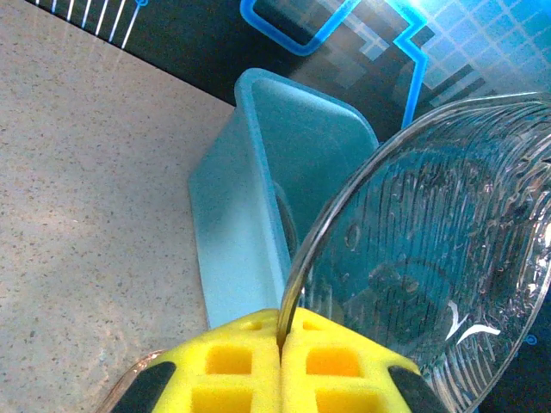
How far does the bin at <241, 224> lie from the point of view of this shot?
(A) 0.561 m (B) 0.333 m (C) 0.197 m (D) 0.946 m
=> B
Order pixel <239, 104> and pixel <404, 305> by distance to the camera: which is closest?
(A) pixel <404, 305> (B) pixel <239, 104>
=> A
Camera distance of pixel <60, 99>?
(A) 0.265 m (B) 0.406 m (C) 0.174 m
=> B
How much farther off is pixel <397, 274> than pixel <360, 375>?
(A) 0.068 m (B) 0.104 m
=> A
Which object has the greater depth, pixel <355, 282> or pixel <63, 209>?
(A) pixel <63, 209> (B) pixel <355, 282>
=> A
